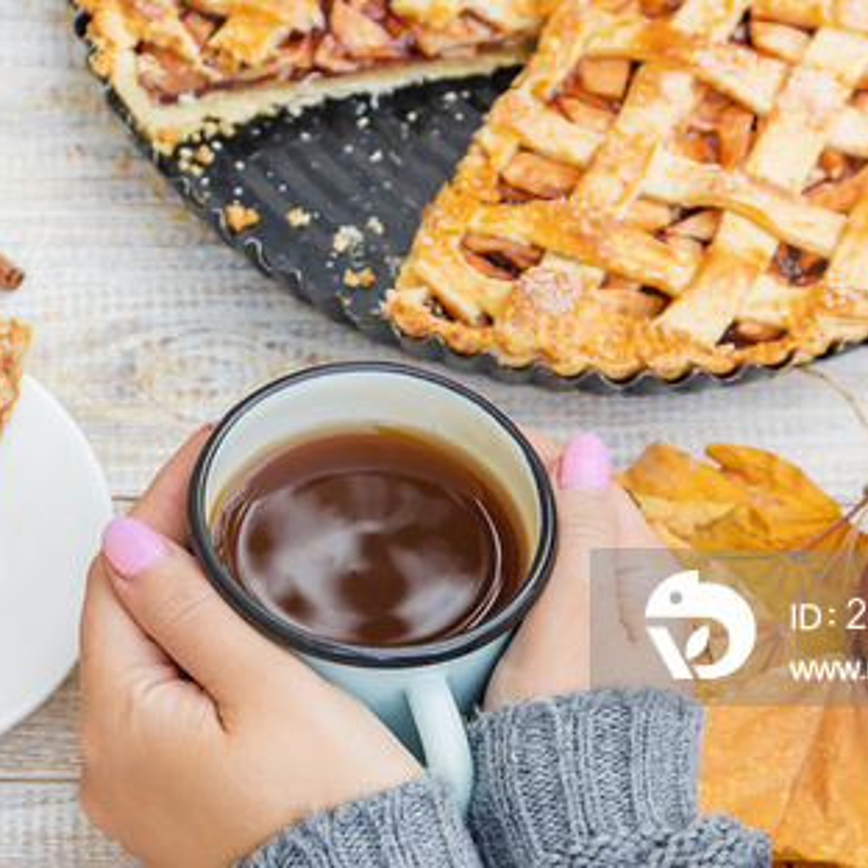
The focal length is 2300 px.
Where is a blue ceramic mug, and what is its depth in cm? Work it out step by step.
Location: (390, 669)
Edge pixels: (324, 368), (468, 797)
Span in the image = sqrt((468 - 324)^2 + (797 - 368)^2) = 453 px
Physical span: about 10.8 cm
Distance from the camera = focal length * physical span / span in the image = 2300 * 10.8 / 453 = 54.8 cm
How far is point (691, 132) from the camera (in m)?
0.738
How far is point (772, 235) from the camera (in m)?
0.710
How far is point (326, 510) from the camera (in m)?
0.559
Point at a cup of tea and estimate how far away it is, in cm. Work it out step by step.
Location: (379, 541)
Edge pixels: (268, 385), (468, 797)
Span in the image = sqrt((468 - 268)^2 + (797 - 385)^2) = 458 px
Physical span: about 11.0 cm
Distance from the camera = focal length * physical span / span in the image = 2300 * 11.0 / 458 = 55.2 cm
